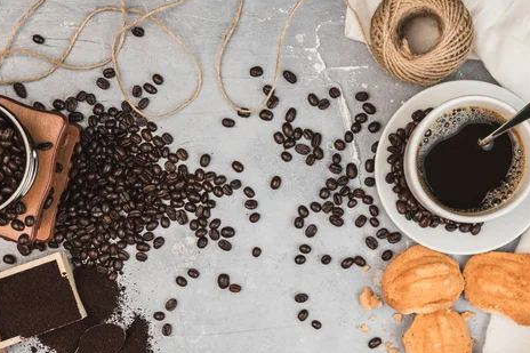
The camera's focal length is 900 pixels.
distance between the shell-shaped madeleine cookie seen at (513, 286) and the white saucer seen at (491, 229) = 52 mm
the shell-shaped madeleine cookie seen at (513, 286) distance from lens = 745 mm
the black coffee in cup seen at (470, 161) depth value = 709 mm
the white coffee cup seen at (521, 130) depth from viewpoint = 681 mm
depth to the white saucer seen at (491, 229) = 736 mm
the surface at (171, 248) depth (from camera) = 787 mm
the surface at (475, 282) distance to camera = 759 mm
